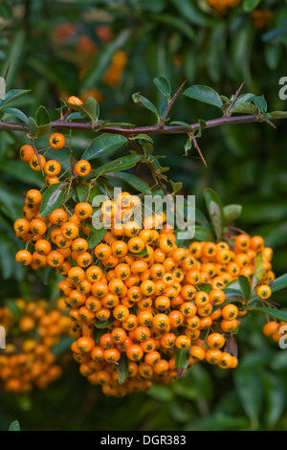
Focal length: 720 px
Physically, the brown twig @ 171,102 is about 17mm in length.
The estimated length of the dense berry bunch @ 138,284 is 96mm.
